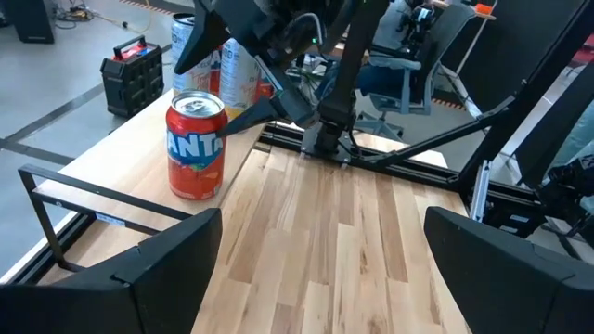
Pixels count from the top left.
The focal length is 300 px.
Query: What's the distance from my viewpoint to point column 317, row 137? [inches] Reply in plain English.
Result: By my estimate, point column 317, row 137 is 30.0 in from the camera.
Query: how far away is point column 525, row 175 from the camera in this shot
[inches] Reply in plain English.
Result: The distance between the lens and point column 525, row 175 is 100.9 in.
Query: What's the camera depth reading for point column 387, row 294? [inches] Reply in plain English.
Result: The distance from the camera to point column 387, row 294 is 19.7 in.
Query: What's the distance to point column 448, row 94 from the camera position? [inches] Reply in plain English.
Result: Along the camera's viewing axis, point column 448, row 94 is 154.2 in out.
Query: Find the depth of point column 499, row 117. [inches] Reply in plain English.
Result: Point column 499, row 117 appears at a camera distance of 25.5 in.
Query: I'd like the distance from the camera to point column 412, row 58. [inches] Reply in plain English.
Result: In this image, the depth of point column 412, row 58 is roughly 70.3 in.
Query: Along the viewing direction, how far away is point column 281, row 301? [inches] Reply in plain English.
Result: The z-distance from the camera to point column 281, row 301 is 17.8 in.
